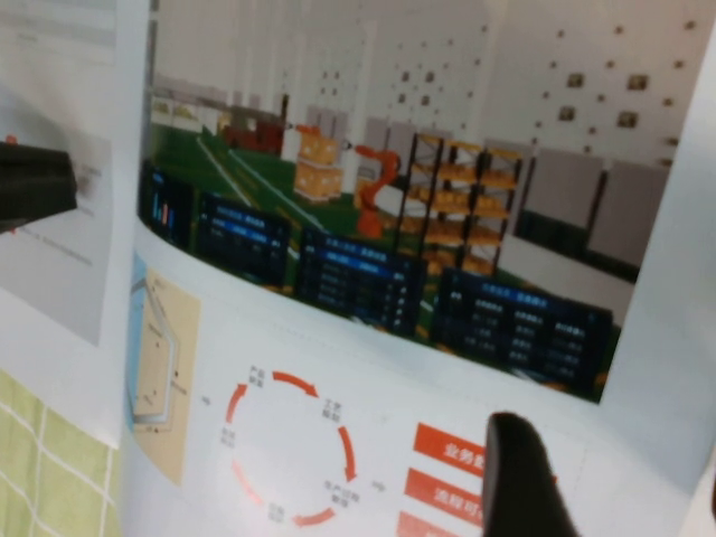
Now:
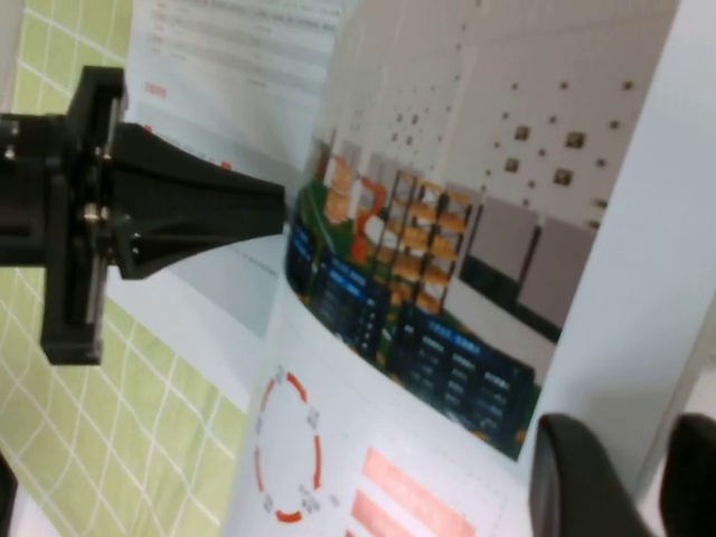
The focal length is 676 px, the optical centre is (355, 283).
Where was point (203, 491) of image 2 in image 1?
[48, 513]
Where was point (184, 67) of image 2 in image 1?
out of view
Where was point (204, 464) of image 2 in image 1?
[44, 484]
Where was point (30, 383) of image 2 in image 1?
out of view
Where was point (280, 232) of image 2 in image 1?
[74, 207]
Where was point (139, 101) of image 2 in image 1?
out of view
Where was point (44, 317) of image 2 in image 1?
out of view
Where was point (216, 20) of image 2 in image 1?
out of view
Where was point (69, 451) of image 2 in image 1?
out of view
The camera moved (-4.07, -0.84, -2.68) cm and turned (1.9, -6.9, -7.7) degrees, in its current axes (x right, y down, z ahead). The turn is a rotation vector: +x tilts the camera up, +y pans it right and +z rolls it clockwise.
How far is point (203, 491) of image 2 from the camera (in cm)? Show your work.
In image 1: (48, 513)
Lens distortion: small
Without the rotation = (48, 513) rotated by (-1.9, 6.9, 7.7) degrees = (111, 490)
Parallax in x = 111 - 203 = -92 px
Pixels from centre = 111 - 355 = -244 px
Depth = (focal length * move right - pixels from centre * move ahead) / parallax = (676 * (-4.07) - (-244) * (-2.68)) / (-92) = (-2751.32 - 653.92) / (-92) = -3405.24 / (-92) = 37.0 cm
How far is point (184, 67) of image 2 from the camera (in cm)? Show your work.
In image 1: out of view, so can't triangulate
Depth: about 37.4 cm
